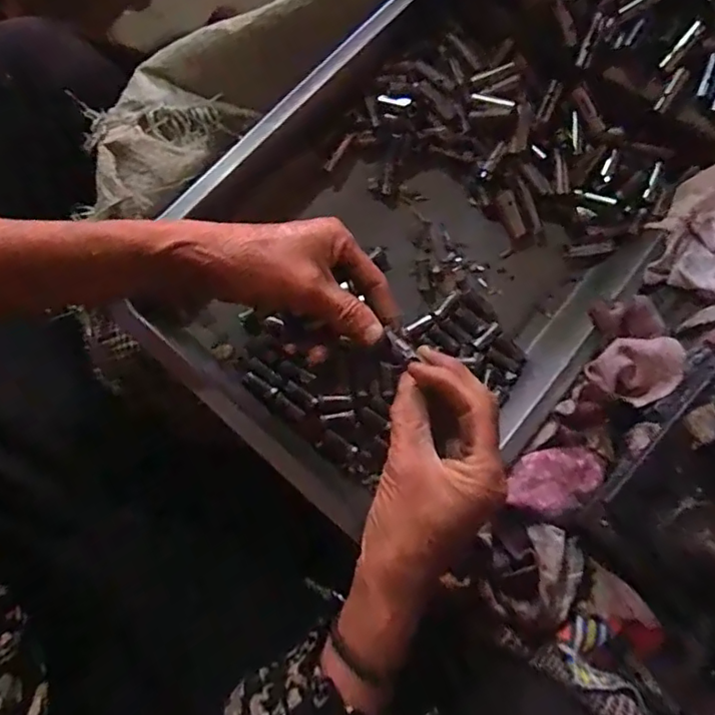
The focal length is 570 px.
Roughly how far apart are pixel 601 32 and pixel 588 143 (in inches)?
3.09

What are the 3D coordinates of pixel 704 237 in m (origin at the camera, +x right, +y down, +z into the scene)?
(0.250, -0.088, 0.396)

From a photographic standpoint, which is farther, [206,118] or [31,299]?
[206,118]

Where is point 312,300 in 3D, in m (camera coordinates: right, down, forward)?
(-0.025, -0.034, 0.321)

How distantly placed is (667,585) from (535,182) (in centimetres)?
28.8

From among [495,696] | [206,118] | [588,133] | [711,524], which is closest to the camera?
[711,524]

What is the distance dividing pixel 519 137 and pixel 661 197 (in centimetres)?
11.8

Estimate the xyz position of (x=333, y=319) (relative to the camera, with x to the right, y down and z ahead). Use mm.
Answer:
(-13, -23, 325)

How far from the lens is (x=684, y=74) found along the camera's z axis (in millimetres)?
378

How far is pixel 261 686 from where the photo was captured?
33.7 cm

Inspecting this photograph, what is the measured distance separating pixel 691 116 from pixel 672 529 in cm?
28.2

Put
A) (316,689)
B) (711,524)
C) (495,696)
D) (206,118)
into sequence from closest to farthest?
(316,689) < (711,524) < (206,118) < (495,696)

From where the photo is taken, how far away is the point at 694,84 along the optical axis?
37.9 centimetres

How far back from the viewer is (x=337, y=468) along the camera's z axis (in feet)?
1.336

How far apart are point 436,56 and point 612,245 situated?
0.209m

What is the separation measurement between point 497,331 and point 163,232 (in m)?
0.249

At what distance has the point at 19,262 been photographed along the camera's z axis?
0.303 meters

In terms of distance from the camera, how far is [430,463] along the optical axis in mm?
302

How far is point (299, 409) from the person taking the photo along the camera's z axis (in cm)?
40.7

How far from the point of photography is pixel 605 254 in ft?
1.435

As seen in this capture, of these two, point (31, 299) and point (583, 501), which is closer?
point (31, 299)

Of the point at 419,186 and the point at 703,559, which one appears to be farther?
the point at 419,186

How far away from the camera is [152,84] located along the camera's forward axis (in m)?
0.455
